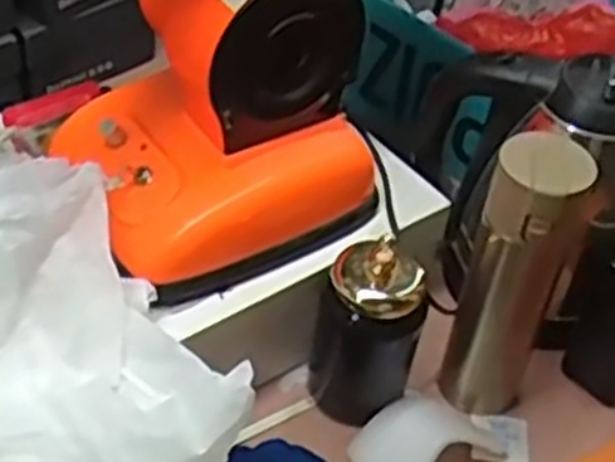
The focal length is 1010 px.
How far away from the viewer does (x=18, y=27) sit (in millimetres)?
953

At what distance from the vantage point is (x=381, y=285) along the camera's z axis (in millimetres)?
715

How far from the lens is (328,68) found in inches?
28.02

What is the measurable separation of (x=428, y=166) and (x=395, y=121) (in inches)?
7.76

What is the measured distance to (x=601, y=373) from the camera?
2.753 ft

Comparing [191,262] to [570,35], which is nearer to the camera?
[191,262]

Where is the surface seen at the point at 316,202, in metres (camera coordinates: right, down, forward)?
(0.006, -0.021, 0.738)

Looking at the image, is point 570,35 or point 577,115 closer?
point 577,115

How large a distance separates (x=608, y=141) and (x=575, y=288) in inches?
5.25

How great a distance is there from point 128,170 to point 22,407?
7.31 inches

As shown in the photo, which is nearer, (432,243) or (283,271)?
(283,271)

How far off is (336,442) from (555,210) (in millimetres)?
250

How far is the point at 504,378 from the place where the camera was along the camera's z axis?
0.790 metres

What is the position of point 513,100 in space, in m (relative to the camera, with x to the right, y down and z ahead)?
(0.155, -0.098, 0.767)

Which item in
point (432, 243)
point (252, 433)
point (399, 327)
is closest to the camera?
point (399, 327)

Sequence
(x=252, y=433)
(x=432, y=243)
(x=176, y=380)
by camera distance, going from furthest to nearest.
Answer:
(x=432, y=243) → (x=252, y=433) → (x=176, y=380)

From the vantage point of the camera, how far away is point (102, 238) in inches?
25.81

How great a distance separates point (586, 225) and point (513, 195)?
0.160m

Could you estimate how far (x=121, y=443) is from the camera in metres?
0.556

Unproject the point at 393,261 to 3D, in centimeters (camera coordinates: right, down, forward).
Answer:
(5.8, 2.1, 69.2)

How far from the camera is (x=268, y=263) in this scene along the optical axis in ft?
2.384

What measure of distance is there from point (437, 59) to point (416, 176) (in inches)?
6.70

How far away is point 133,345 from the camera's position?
643 millimetres
